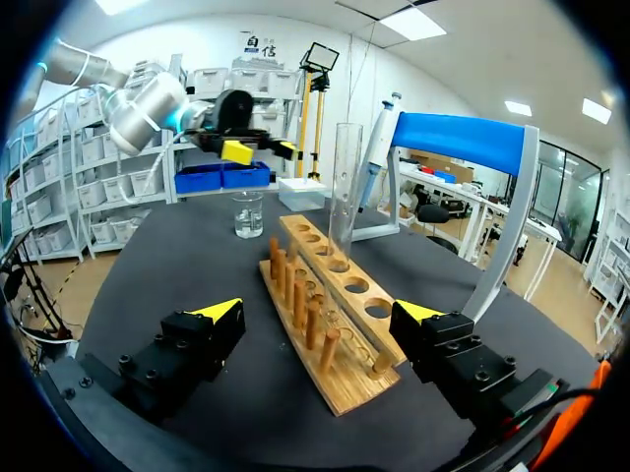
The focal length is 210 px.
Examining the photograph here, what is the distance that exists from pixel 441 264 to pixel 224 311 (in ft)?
1.307

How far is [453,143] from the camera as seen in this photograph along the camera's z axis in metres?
0.225

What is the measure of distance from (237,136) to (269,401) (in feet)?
1.166

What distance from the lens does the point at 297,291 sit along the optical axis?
18.0 centimetres

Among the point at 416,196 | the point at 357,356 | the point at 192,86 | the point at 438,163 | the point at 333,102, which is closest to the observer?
the point at 357,356

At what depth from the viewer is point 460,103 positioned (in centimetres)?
324.6

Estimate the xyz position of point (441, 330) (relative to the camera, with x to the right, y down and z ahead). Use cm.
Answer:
(4.4, 3.7, 5.9)

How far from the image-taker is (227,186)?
63.32 inches

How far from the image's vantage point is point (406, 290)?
288 mm

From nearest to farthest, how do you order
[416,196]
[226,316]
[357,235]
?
[226,316] → [357,235] → [416,196]

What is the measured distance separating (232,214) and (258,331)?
379 millimetres

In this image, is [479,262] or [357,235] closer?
[357,235]

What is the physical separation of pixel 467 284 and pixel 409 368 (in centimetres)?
21.7

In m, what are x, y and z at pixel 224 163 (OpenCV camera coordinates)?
(-1.019, -0.712, 2.002)

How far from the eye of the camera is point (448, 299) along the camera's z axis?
26.3cm

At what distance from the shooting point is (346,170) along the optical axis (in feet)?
0.510

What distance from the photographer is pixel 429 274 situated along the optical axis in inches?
12.82

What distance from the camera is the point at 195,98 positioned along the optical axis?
47.42 inches

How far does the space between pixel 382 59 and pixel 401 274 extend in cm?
334.5

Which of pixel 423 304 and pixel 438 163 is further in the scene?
pixel 438 163

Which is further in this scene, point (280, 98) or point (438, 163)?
point (438, 163)

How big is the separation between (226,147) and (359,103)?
109.79 inches

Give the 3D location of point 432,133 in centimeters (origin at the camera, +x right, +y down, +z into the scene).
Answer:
(17.1, -14.5, 25.5)
